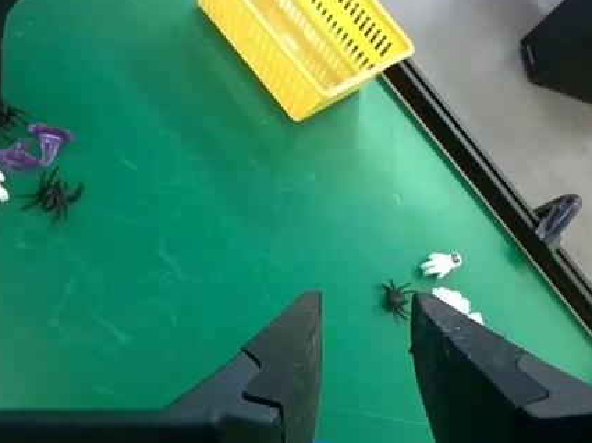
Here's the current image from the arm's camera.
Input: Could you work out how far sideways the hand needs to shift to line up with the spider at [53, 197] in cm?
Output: Left by 17.2 cm
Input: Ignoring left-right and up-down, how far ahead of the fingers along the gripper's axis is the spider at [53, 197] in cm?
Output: 15.4 cm
